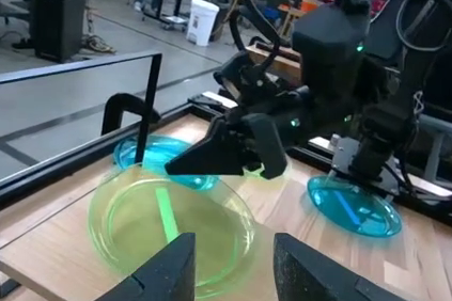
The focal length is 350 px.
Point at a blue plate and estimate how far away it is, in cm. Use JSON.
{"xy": [356, 208], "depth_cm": 55.6}
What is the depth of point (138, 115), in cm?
60.1
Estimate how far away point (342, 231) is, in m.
0.503
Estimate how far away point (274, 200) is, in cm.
52.5
